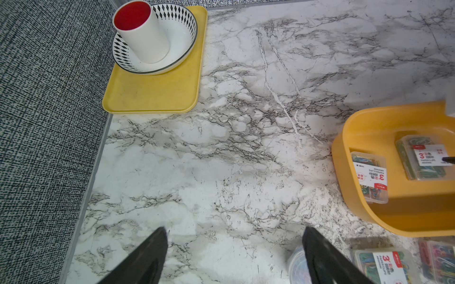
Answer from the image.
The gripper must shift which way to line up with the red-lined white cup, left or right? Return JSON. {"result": "left"}
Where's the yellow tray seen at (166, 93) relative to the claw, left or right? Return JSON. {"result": "left"}
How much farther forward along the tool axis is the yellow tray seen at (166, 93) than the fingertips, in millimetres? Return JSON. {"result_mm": 302}
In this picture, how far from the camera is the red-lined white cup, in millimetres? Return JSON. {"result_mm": 328}
